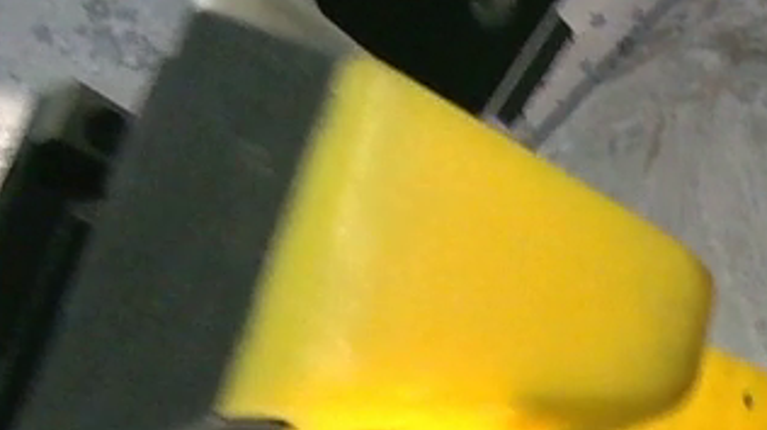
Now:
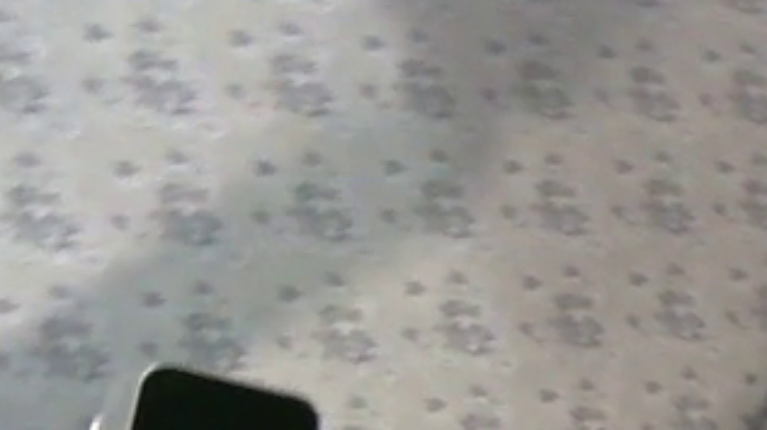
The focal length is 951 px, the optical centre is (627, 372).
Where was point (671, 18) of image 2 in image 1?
out of view
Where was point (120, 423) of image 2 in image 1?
moved
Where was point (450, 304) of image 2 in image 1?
out of view
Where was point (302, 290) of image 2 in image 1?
out of view
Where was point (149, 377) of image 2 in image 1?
moved
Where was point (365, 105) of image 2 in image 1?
out of view
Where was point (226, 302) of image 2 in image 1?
out of view
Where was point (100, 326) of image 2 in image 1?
out of view
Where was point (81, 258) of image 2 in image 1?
out of view
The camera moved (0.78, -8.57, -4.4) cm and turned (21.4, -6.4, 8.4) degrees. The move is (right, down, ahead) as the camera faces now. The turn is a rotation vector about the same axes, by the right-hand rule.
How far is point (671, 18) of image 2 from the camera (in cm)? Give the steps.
Same point in image 1: out of view, so can't triangulate
Depth ≈ 73.9 cm
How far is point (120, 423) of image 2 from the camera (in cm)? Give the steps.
Same point in image 1: it moved, so can't triangulate
Depth ≈ 19.8 cm
